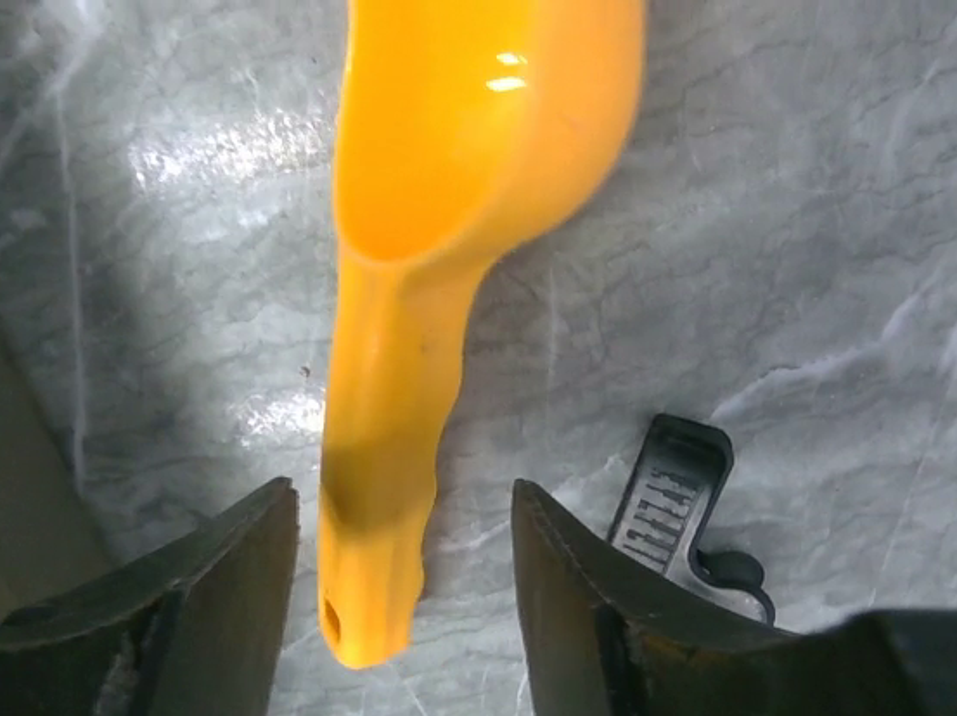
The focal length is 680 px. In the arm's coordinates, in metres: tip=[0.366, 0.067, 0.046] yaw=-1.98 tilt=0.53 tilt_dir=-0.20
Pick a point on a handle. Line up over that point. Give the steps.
Handle: pixel (397, 364)
Going straight down, the gripper lands at: (404, 489)
Offset right in the picture ≈ -0.001 m
Offset up in the picture ≈ 0.030 m
Picture right, in the arm's axes = (cos(yaw), sin(yaw)) = (cos(-1.98), sin(-1.98)) = (-0.398, -0.917)
Picture up, in the arm's axes = (-sin(yaw), cos(yaw)) = (0.917, -0.398)
Move = offset right · picture right + offset up · picture up = -0.001 · (-0.398, -0.917) + 0.030 · (0.917, -0.398) = (0.028, -0.011) m
New position = tip + move = (0.366, 0.067) + (0.028, -0.011) = (0.394, 0.056) m
Length of the move = √(0.028² + (-0.011)²) = 0.030 m
Lined up before the move (within 0.02 m)? 0.030 ≥ 0.02, so no
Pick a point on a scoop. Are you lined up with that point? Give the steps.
Scoop: pixel (488, 111)
Going straight down, the gripper lands at: (404, 489)
Offset right in the picture ≈ 0.017 m
Offset up in the picture ≈ 0.076 m
Picture right, in the arm's axes = (cos(yaw), sin(yaw)) = (cos(-1.98), sin(-1.98)) = (-0.398, -0.917)
Picture up, in the arm's axes = (-sin(yaw), cos(yaw)) = (0.917, -0.398)
Move = offset right · picture right + offset up · picture up = 0.017 · (-0.398, -0.917) + 0.076 · (0.917, -0.398) = (0.063, -0.046) m
New position = tip + move = (0.366, 0.067) + (0.063, -0.046) = (0.429, 0.021) m
Length of the move = √(0.063² + (-0.046)²) = 0.078 m
Lined up (within 0.02 m)? 0.078 ≥ 0.02, so no
